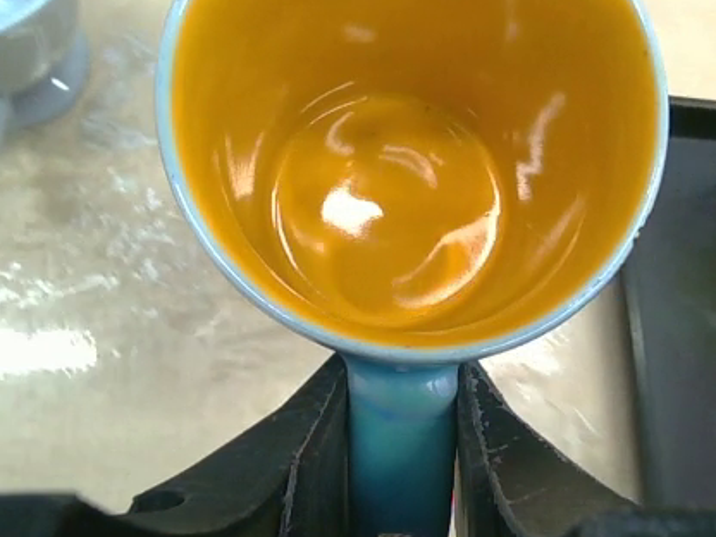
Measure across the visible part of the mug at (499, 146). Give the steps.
Real size ≈ 7.8 cm
Endpoints: (231, 281), (660, 65)
Size in pixels = √((660 − 231)² + (281 − 65)²) = 480 px
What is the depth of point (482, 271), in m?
0.15
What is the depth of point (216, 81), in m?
0.12
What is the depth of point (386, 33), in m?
0.14
